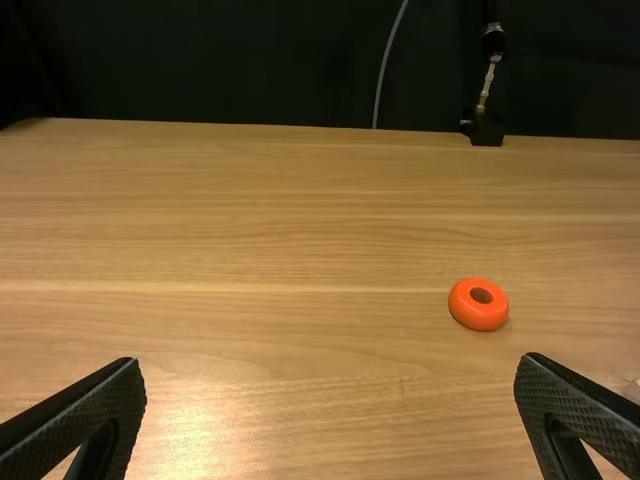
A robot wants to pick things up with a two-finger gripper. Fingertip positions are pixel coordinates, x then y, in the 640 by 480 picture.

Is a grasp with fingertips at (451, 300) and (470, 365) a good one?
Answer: No

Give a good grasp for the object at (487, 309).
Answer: [[434, 293], [519, 329]]

